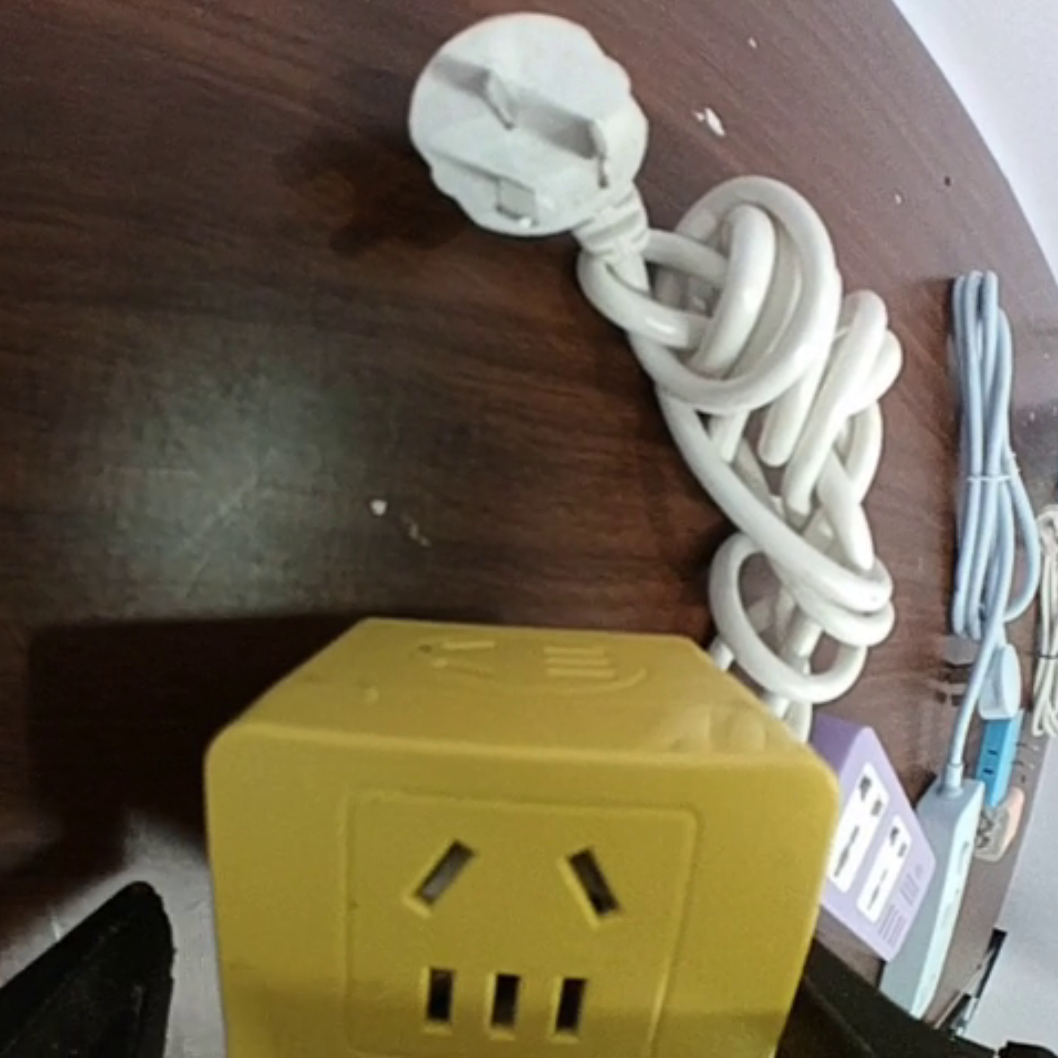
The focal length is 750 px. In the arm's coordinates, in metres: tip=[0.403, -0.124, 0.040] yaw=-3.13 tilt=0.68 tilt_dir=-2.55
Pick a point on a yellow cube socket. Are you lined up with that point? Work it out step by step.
Yellow cube socket: pixel (514, 859)
Where the gripper would land if lowered straight down: (325, 839)
Gap right in the image ~ -0.013 m, after correcting for the viewing angle (in raw pixels, the point is right of the landing spot)
Gap up in the image ~ 0.029 m, after correcting for the viewing angle (in raw pixels, the point is below the landing spot)
Image right, in the arm's axes = (cos(yaw), sin(yaw)) = (cos(-3.13), sin(-3.13)) = (-1.000, -0.012)
Image up, in the arm's axes = (-sin(yaw), cos(yaw)) = (0.012, -1.000)
Move = gap right * image right + gap up * image up = -0.013 * (-1.000, -0.012) + 0.029 * (0.012, -1.000) = (0.013, -0.029) m
Target = tip + move = (0.403, -0.124) + (0.013, -0.029) = (0.416, -0.153) m
Distance to move = sqrt(0.013**2 + (-0.029)**2) = 0.032 m
Lined up (within 0.02 m)? 0.032 >= 0.02, so no
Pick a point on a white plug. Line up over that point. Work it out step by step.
White plug: pixel (530, 111)
Where the gripper would land if lowered straight down: (325, 839)
Gap right in the image ~ 0.015 m
Gap up in the image ~ 0.116 m
Image right, in the arm's axes = (cos(yaw), sin(yaw)) = (cos(-3.13), sin(-3.13)) = (-1.000, -0.012)
Image up, in the arm's axes = (-sin(yaw), cos(yaw)) = (0.012, -1.000)
Move = gap right * image right + gap up * image up = 0.015 * (-1.000, -0.012) + 0.116 * (0.012, -1.000) = (-0.014, -0.116) m
Target = tip + move = (0.403, -0.124) + (-0.014, -0.116) = (0.389, -0.240) m
Distance to move = sqrt((-0.014)**2 + (-0.116)**2) = 0.117 m
Lined up to begin with (within 0.02 m)? 0.117 >= 0.02, so no
